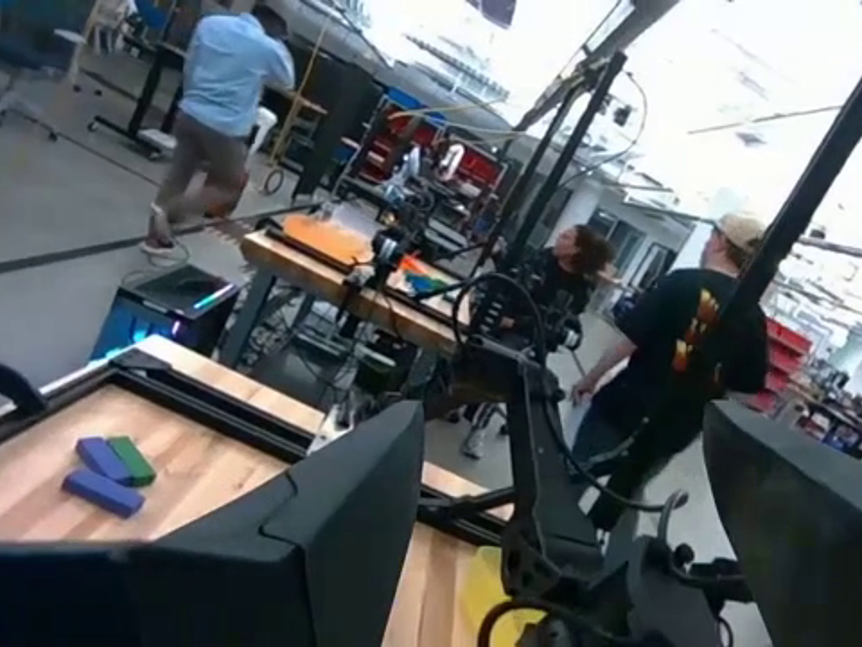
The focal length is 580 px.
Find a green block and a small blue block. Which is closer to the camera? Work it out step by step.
Green block: pixel (121, 443), depth ≈ 68.3 cm
Small blue block: pixel (85, 484), depth ≈ 60.3 cm
Comparison: 60.3 < 68.3
Closer: small blue block
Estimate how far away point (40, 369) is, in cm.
203.0
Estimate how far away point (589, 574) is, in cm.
43.1
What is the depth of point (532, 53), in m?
5.014
